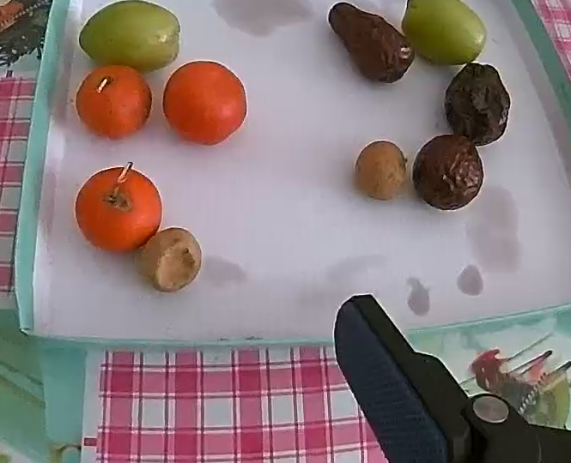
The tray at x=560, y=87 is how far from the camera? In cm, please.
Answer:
28.6 cm.
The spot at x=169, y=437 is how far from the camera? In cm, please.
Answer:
19.9 cm.
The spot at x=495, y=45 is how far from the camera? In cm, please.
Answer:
31.7 cm.
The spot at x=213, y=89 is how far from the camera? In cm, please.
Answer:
22.9 cm.
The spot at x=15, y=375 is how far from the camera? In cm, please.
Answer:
19.5 cm.
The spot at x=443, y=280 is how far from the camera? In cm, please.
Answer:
24.7 cm.
